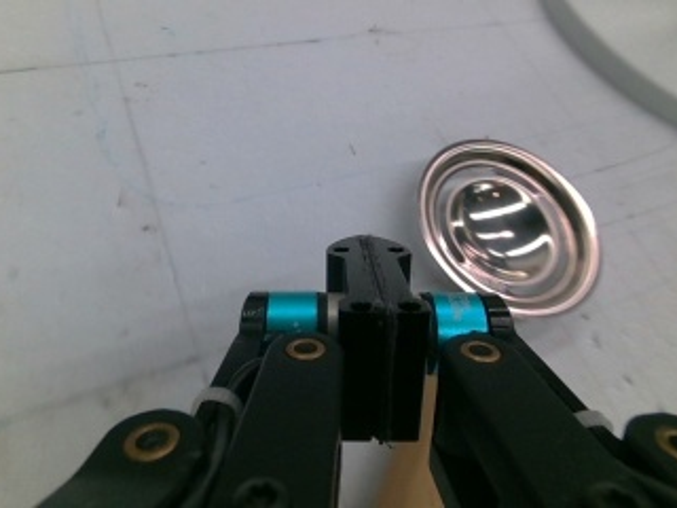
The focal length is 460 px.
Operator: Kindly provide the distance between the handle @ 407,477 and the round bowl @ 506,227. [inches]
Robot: 4.2 inches
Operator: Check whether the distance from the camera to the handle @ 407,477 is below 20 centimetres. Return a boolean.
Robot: True
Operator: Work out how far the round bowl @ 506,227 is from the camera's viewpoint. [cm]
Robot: 18.7 centimetres
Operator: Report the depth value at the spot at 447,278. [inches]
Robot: 6.7 inches
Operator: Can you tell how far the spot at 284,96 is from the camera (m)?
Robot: 0.198 metres
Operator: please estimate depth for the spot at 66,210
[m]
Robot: 0.149 metres
